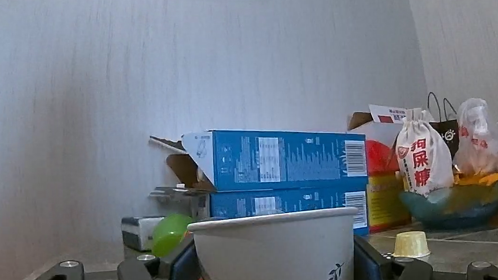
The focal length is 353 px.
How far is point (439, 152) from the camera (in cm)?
60.2
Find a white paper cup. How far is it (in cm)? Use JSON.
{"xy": [277, 275], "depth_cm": 10.9}
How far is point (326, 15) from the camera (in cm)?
103.7
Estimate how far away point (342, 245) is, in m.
0.118
